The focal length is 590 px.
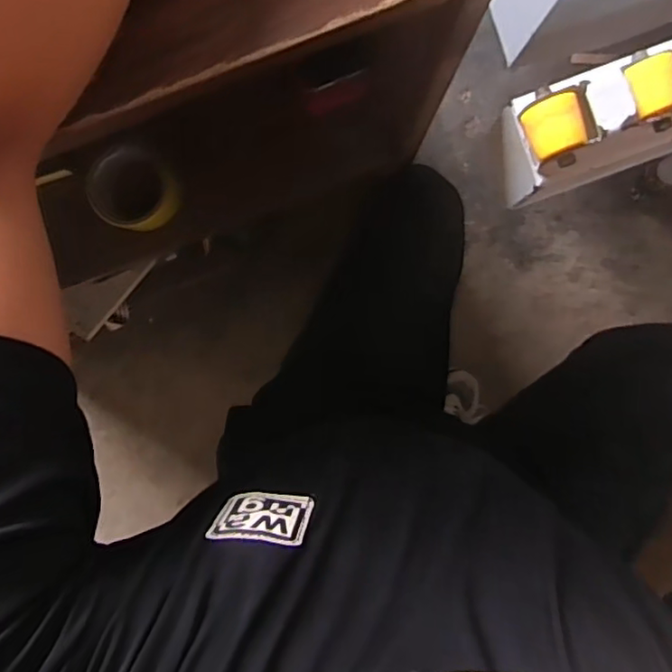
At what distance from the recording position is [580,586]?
0.931ft

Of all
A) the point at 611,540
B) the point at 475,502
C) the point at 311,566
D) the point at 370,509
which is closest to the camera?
the point at 311,566

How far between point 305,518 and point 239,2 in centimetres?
25.5

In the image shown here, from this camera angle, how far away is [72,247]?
918mm

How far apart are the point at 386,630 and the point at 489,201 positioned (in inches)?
40.86

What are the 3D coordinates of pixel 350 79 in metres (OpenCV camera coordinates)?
(0.016, -0.284, 0.650)

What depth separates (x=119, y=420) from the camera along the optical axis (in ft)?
3.94

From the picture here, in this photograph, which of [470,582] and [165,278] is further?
[165,278]

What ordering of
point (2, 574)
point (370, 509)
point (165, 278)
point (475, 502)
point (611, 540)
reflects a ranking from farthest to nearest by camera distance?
1. point (165, 278)
2. point (611, 540)
3. point (475, 502)
4. point (370, 509)
5. point (2, 574)

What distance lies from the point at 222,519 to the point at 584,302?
1.03m

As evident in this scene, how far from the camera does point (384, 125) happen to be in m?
0.65

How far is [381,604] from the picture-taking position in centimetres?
25.4

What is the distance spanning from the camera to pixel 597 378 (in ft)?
2.58

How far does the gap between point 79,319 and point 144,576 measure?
85.4 centimetres

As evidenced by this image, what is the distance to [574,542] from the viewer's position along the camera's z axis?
1.072ft

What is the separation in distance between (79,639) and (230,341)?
1.01 m

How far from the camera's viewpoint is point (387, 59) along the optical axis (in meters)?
0.63

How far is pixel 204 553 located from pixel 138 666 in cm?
5.7

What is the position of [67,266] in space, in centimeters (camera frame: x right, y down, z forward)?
(-42.6, -11.0, 93.2)

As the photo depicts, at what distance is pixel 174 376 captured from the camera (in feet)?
3.97

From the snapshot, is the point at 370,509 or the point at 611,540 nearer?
the point at 370,509

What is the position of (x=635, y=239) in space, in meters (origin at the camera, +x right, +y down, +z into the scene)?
(0.593, -0.191, 1.164)
